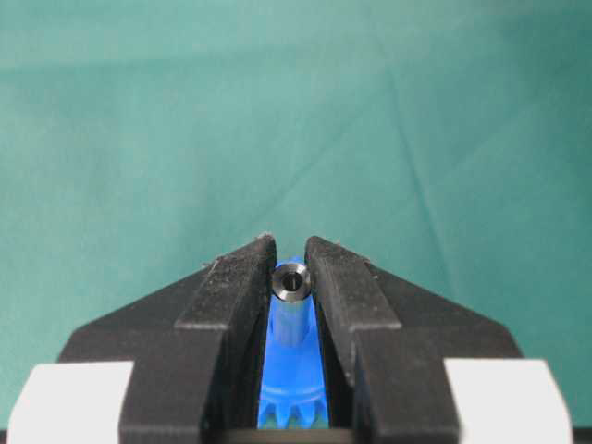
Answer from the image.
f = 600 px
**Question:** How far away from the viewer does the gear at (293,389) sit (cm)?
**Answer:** 20.6 centimetres

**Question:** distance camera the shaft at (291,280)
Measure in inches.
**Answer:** 6.1 inches

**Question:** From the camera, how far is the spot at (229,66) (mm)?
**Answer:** 324 millimetres

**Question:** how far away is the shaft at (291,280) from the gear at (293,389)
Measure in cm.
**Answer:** 6.7 centimetres

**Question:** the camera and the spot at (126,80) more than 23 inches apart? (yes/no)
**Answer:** No

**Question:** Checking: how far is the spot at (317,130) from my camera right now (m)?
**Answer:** 0.307 metres

